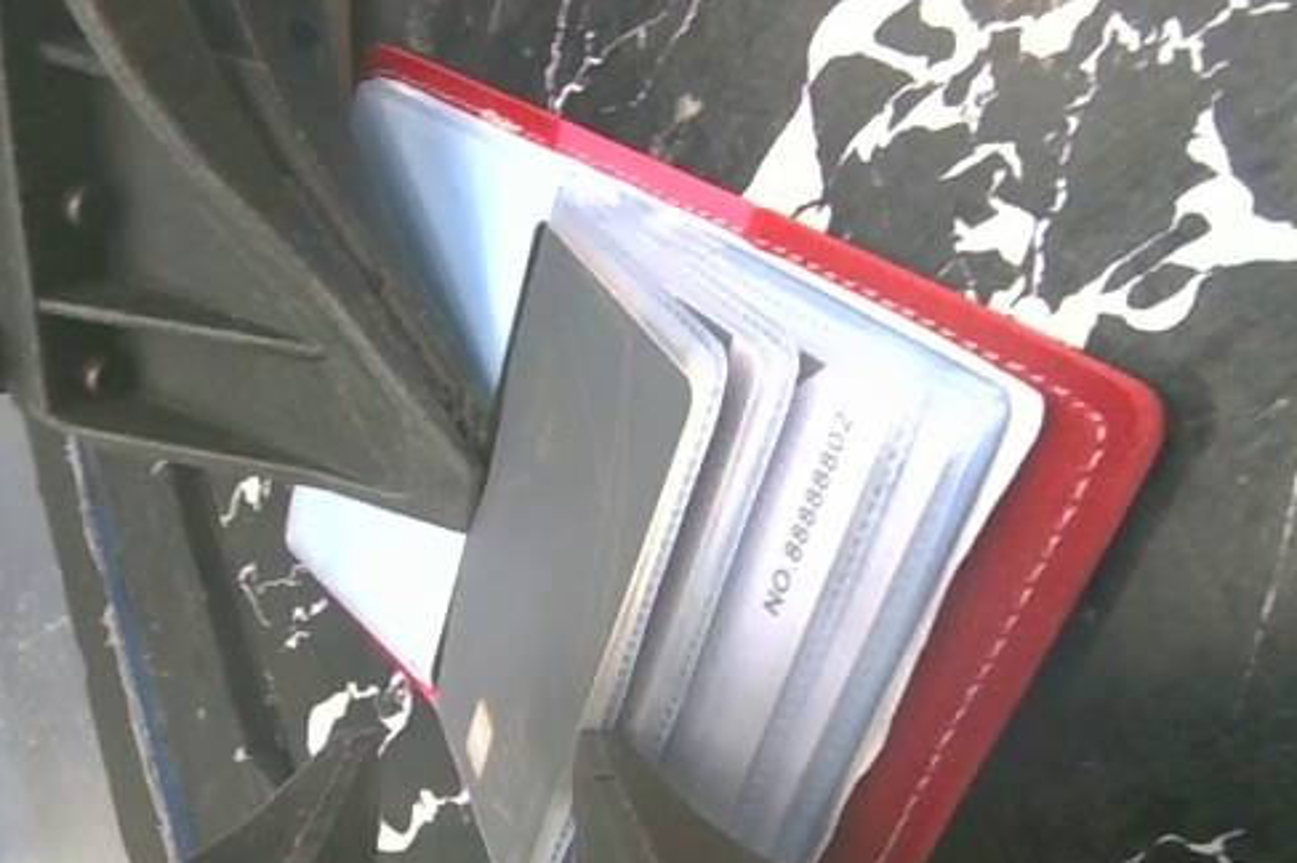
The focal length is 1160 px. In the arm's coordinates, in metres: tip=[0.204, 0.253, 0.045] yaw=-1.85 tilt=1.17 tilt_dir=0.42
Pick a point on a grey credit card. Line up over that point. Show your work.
Grey credit card: at (616, 366)
Spot straight below the gripper: (668, 721)
Offset right in the picture ≈ 0.010 m, ignoring height (the point only appears left of the landing spot because of the viewpoint)
Offset up in the picture ≈ 0.049 m
Picture right, in the arm's axes = (cos(yaw), sin(yaw)) = (cos(-1.85), sin(-1.85)) = (-0.276, -0.961)
Picture up, in the arm's axes = (-sin(yaw), cos(yaw)) = (0.961, -0.276)
Move = offset right * picture right + offset up * picture up = 0.010 * (-0.276, -0.961) + 0.049 * (0.961, -0.276) = (0.044, -0.023) m
New position = tip + move = (0.204, 0.253) + (0.044, -0.023) = (0.248, 0.230) m
Length of the move = sqrt(0.044^2 + (-0.023)^2) = 0.050 m
Already lined up (within 0.02 m)? 0.050 >= 0.02, so no
